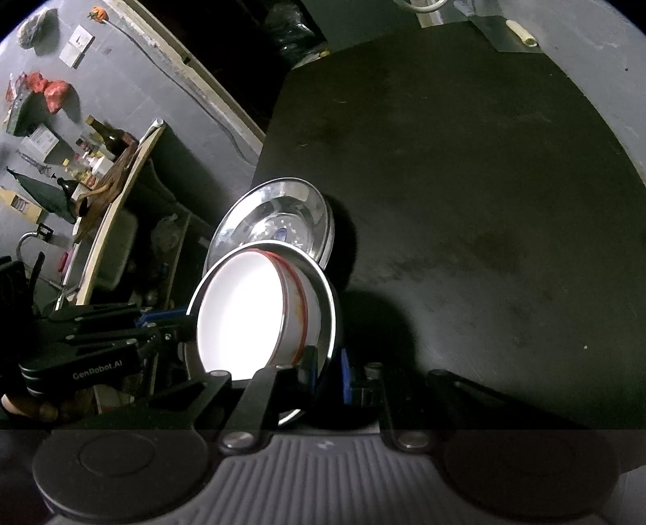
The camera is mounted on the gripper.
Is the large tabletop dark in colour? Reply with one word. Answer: Yes
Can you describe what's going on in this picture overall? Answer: A black gripper is reaching toward a cluster of metal dishes and a white dish with a red-trimmed side, beside a large dark tabletop. To the left, a cluttered shelf or counter holds bottles and other kitchen-like items against a grey wall. The view appears tilted, and the gripper's body fills the bottom of the frame.
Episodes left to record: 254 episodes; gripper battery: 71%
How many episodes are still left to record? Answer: There are 254 episodes left to record.
Estimate how far from the lens the spot at x=507, y=259 is. Give it in inches. Answer: 8.2 inches
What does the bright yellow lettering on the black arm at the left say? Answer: The lettering is actually white, and it reads "GenRobot AI".
